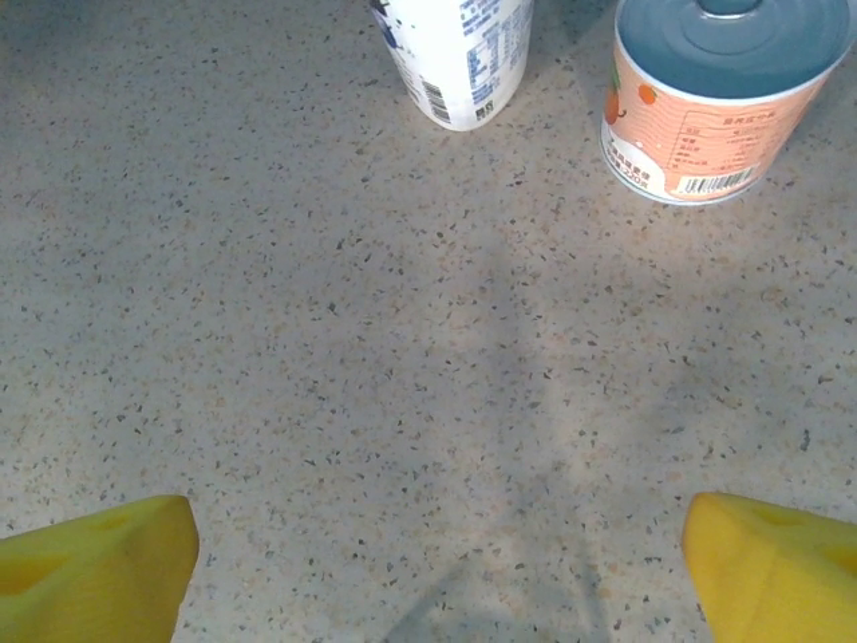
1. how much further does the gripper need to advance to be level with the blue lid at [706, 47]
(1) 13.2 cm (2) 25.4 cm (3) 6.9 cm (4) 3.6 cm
(1)
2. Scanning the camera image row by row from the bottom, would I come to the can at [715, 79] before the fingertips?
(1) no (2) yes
(1)
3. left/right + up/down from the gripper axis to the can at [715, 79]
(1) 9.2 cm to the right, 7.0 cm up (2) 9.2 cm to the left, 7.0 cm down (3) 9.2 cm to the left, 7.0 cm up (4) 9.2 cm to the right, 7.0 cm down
(1)
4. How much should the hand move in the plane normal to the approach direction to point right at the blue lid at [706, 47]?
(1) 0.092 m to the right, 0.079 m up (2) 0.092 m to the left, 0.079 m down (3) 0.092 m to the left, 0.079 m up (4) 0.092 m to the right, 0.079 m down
(1)
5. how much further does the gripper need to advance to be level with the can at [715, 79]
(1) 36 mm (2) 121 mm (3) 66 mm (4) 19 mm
(2)
